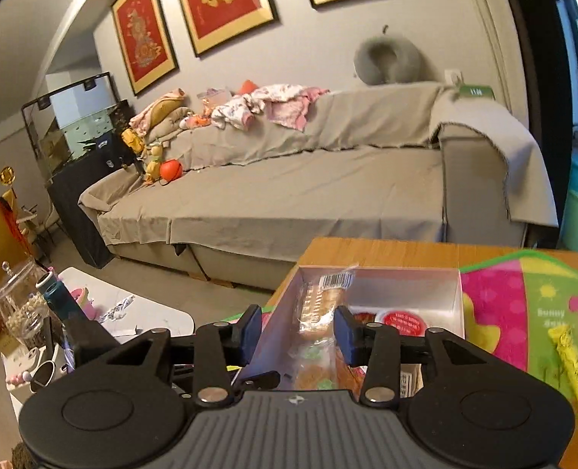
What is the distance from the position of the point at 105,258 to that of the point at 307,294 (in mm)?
2349

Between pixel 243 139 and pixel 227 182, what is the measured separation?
0.405 metres

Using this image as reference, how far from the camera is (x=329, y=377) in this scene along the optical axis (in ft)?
0.782

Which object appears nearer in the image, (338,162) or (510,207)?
(510,207)

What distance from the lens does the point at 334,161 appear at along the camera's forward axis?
1117 millimetres

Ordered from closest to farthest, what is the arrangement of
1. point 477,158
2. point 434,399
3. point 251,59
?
point 434,399 → point 477,158 → point 251,59

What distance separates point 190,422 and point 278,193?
3.168 ft

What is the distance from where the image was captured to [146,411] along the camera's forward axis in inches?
1.78

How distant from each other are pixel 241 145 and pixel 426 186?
1.133 meters

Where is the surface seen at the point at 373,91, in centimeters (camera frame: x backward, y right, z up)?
(-112.2, 37.3, 64.7)

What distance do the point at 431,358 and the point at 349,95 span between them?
1.325m

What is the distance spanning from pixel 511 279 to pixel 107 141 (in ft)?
8.211

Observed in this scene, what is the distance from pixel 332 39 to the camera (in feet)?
4.019

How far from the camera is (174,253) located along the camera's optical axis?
55.70 inches

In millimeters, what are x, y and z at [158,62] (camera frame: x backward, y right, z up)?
(-1758, -1032, 1357)

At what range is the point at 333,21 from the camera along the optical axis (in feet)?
3.808

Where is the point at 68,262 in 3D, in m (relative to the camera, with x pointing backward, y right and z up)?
(-2.371, -2.391, -0.276)

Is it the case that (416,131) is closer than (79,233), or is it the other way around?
(416,131)

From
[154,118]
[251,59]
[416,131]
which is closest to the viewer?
[416,131]

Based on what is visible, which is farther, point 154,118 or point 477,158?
point 154,118

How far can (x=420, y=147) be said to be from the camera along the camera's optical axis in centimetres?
109.1

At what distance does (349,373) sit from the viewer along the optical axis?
237 mm

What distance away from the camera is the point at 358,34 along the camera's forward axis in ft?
3.774
